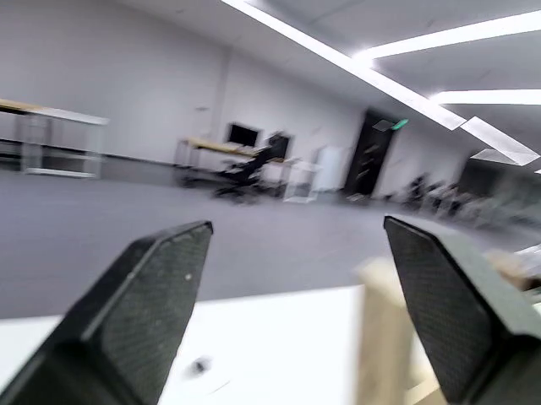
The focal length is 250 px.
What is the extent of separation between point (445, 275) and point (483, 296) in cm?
1.1

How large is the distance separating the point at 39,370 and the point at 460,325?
0.267 feet

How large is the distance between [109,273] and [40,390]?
0.023 metres

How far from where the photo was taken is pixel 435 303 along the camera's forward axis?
0.067 meters

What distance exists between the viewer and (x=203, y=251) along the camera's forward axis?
9.2 cm

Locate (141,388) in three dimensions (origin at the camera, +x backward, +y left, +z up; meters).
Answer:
(-0.057, 0.031, -0.039)

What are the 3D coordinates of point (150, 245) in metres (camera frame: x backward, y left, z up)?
(-0.066, 0.033, -0.008)

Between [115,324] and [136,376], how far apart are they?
14 millimetres

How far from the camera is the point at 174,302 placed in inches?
2.82

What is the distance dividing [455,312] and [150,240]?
0.078 m

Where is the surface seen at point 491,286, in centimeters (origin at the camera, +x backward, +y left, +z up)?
(-5.5, -4.5, -1.5)

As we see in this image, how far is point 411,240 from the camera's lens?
79mm

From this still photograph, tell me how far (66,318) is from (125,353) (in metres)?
0.013

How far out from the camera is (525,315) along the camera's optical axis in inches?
1.91

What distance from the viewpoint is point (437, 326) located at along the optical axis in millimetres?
65

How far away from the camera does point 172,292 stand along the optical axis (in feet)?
0.232

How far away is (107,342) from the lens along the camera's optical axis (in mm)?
49

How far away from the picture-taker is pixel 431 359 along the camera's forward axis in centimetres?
6.9
